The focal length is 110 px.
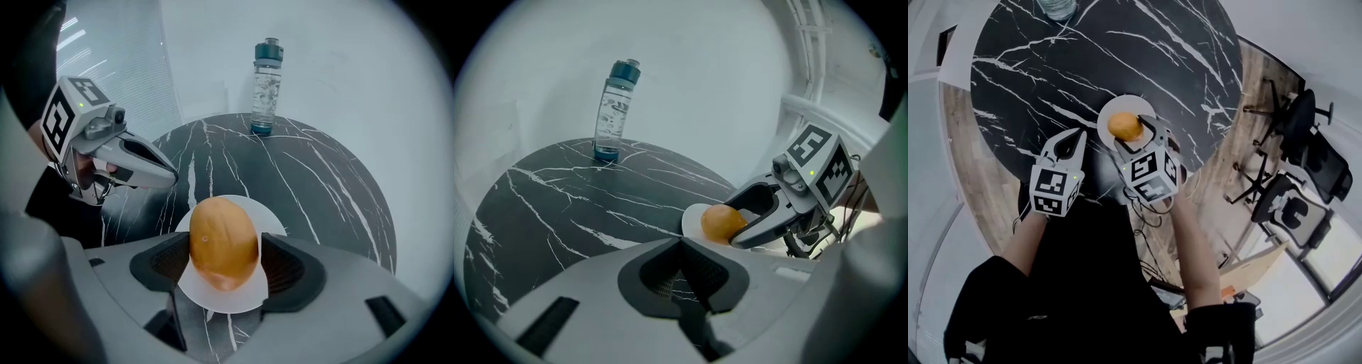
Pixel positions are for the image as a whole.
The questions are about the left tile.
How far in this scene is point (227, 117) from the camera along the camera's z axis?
0.42 metres

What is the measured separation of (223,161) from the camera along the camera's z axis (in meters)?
0.24

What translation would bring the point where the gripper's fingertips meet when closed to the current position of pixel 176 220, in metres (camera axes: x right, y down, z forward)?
(-0.073, 0.009, 0.051)

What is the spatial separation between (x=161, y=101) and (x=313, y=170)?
1.02 meters

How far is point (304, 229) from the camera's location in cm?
13.6

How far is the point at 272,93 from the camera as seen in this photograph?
0.22 metres

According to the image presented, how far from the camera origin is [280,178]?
0.655 feet

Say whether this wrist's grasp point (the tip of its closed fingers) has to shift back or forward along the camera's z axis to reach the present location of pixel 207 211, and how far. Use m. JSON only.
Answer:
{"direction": "back", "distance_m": 0.021}

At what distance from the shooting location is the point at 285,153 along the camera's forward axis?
0.812 feet

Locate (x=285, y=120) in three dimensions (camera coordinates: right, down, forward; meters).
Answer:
(0.259, -0.262, 0.394)

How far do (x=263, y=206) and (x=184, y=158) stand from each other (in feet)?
0.70

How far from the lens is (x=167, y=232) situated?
0.471 feet

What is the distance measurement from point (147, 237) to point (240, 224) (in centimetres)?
16.0

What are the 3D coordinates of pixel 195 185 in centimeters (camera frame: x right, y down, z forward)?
(-5.9, 0.8, 19.9)

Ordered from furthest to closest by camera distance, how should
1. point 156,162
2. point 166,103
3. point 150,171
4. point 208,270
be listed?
point 166,103 → point 156,162 → point 150,171 → point 208,270

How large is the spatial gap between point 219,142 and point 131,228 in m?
0.29

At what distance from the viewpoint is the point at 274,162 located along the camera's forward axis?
0.751ft

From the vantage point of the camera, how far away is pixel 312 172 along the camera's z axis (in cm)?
20.4

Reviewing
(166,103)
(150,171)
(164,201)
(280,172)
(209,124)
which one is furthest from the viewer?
(166,103)

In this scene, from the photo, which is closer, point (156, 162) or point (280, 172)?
point (156, 162)

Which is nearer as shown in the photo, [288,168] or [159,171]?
[159,171]

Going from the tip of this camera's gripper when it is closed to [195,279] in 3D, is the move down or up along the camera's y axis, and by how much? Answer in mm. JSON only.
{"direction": "down", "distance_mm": 70}

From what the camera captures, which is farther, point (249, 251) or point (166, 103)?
point (166, 103)

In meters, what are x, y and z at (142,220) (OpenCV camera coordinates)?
(-0.150, 0.069, 0.156)

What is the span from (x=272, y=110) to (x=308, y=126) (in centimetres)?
25.5

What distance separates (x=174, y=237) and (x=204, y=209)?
0.108 feet

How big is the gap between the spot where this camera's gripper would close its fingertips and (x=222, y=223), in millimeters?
36
